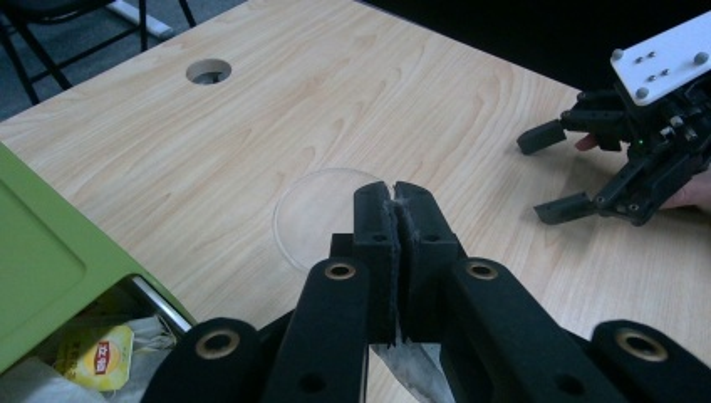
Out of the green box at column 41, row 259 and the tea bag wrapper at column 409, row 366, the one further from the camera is the green box.
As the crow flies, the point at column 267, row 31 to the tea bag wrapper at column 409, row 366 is 471 millimeters.
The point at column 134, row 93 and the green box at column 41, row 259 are 304 millimeters apart.
